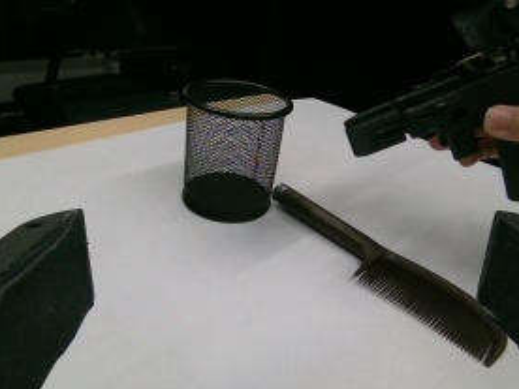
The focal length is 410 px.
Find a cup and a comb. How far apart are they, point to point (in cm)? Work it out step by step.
Cup: at (235, 149), depth ≈ 31.8 cm
Comb: at (407, 273), depth ≈ 32.0 cm
Difference across the image ≈ 16.5 cm
Depth difference = 32.0 − 31.8 = 0.2 cm
Distance = √(difference across the image² + depth difference²) = √(16.5² + 0.2²) = 16.5 cm
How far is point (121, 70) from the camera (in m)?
1.62
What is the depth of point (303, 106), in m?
0.67
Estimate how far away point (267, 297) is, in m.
0.29
